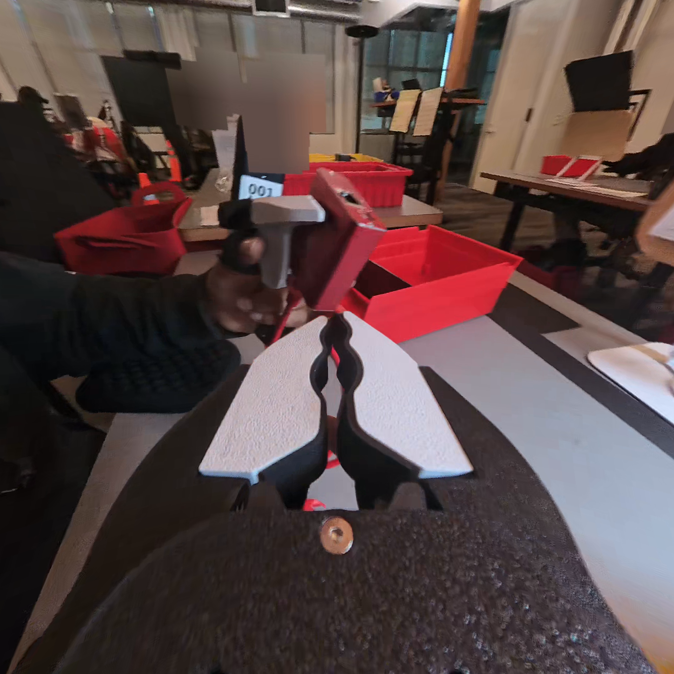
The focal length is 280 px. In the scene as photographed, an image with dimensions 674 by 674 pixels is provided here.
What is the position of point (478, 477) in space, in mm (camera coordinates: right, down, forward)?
(31, 31, 63)

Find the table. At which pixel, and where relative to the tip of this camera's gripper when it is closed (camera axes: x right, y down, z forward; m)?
(492, 401), offset (0.190, 0.087, 0.200)

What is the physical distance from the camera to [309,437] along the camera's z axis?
7.1cm

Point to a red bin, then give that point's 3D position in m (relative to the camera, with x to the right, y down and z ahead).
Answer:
(437,284), at (0.135, -0.070, 0.377)

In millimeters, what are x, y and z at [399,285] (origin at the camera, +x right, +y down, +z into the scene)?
(95, -78, 430)

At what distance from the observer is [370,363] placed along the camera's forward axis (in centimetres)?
9.6

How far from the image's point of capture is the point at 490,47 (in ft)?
14.86

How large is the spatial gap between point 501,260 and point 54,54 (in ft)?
24.07

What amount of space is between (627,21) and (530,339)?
5674 mm

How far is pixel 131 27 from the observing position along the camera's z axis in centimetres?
448.9

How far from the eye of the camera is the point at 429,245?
59.5cm

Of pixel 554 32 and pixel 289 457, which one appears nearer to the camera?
pixel 289 457

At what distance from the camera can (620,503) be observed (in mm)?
252

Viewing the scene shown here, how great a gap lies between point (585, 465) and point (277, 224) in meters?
0.36

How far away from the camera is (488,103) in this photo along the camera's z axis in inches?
189.01

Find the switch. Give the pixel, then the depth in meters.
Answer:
(343, 237), 0.149 meters

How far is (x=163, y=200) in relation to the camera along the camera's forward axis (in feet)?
3.54

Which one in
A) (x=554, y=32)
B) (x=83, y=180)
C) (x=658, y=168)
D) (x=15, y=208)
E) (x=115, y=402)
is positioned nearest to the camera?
(x=115, y=402)

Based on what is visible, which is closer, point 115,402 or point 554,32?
point 115,402

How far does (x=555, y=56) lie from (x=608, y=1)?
25.52 inches
